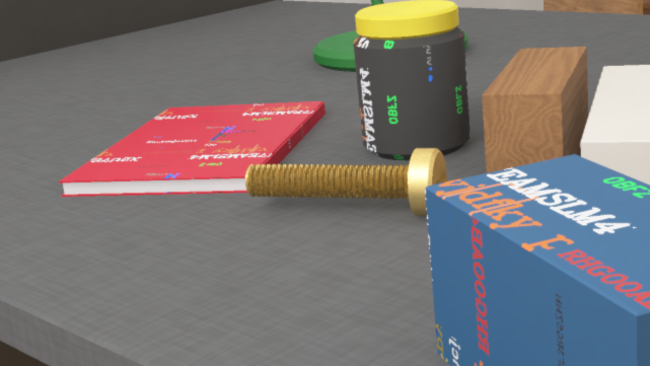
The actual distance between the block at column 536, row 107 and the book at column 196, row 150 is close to 259 mm.
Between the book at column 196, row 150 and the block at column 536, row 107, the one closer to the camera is the block.
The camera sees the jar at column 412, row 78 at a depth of 669 mm.
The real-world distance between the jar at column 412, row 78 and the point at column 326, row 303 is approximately 227 mm.
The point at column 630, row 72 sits 651 mm from the camera.
